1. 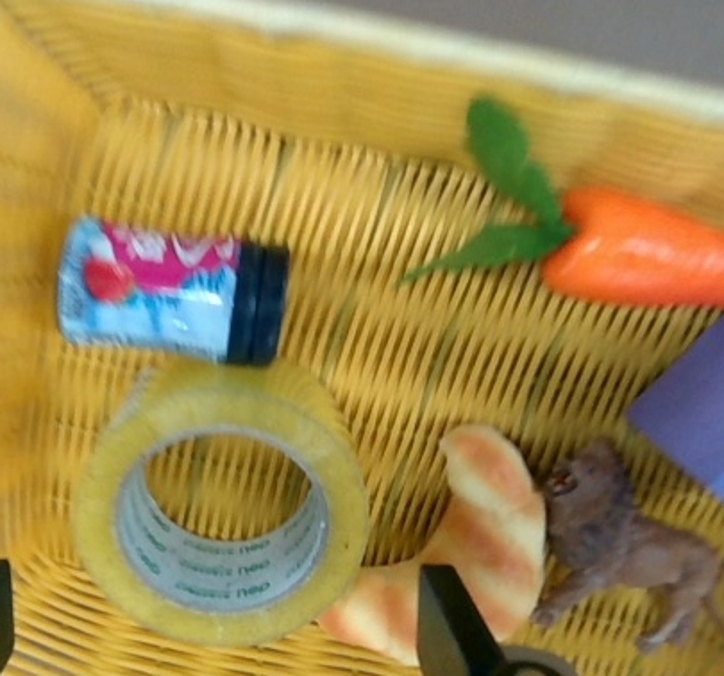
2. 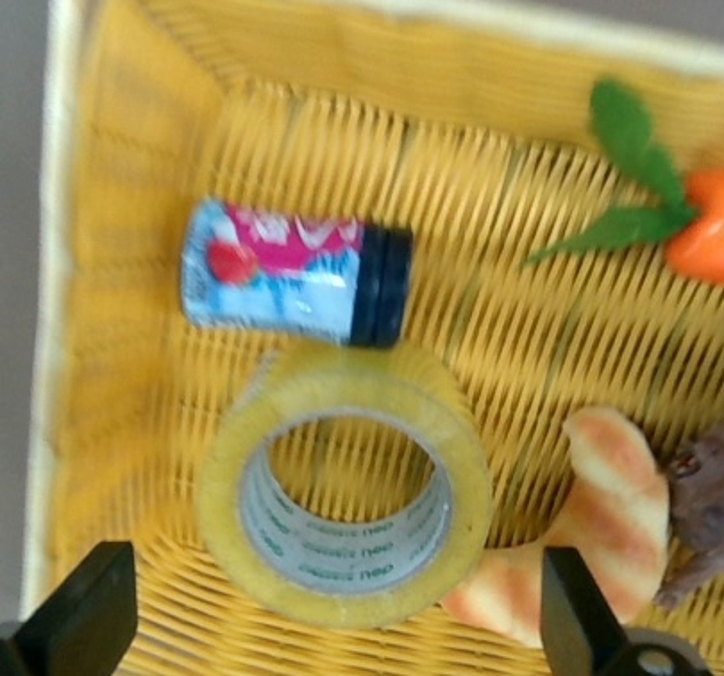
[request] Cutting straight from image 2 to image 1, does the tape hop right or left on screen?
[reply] left
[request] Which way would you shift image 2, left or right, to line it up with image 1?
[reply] left
